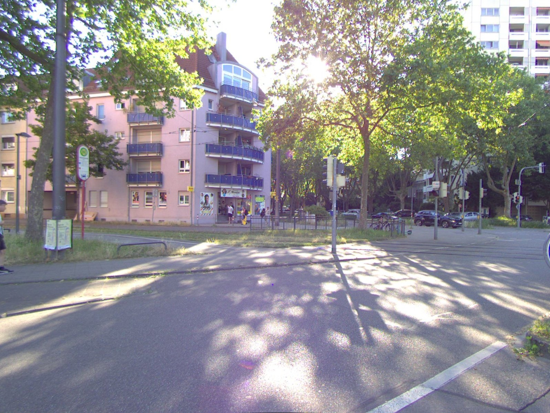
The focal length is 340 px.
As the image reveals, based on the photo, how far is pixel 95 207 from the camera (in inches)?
1335

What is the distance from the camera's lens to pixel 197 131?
31026mm

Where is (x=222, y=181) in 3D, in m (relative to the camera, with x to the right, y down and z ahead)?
(-4.91, -2.27, 31.98)

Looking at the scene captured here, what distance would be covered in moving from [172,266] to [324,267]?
13.0 feet

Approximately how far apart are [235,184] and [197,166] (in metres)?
3.92

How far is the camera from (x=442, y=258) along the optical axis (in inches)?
428

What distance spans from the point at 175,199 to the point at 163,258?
71.6 ft

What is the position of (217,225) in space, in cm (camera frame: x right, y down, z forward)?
(-454, 144, 2681)

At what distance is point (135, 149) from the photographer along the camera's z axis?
105ft

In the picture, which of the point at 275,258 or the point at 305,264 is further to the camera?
the point at 275,258

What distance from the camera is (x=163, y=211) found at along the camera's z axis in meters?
31.7

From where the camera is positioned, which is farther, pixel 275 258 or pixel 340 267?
pixel 275 258

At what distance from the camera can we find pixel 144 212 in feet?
106

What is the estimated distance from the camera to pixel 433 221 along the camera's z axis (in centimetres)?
3058

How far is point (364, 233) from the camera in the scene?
62.3 ft

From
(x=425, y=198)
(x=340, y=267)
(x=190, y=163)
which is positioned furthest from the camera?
(x=425, y=198)

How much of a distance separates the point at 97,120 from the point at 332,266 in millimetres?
32498

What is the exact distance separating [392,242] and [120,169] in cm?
2732

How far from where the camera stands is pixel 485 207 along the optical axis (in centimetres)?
5368

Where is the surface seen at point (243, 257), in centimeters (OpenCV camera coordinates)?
(-98, 154, 1057)

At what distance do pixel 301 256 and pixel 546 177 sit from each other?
50951 millimetres

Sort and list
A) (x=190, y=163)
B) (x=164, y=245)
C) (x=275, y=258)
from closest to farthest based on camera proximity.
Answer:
(x=275, y=258) < (x=164, y=245) < (x=190, y=163)
